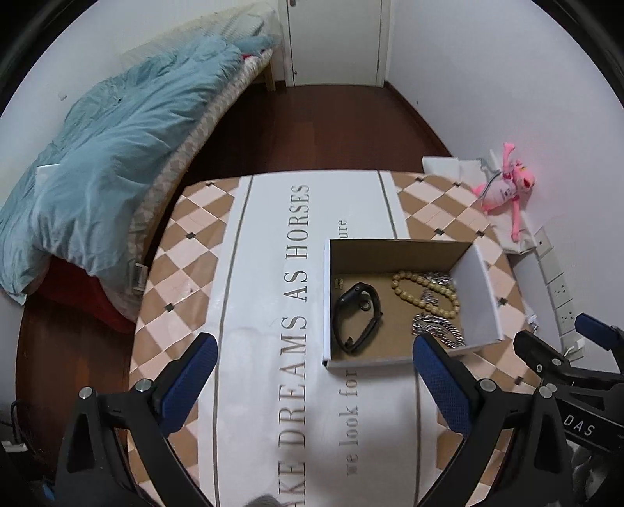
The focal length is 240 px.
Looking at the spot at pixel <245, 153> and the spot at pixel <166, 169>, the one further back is the spot at pixel <245, 153>.
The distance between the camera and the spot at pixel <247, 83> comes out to 94 cm.
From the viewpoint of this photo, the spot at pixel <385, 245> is 25 cm away.
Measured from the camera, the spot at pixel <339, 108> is 149 cm away.
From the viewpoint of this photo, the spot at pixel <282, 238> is 33 cm away.
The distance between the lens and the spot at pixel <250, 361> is 25 cm.
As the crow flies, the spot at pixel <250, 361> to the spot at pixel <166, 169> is 49 cm.
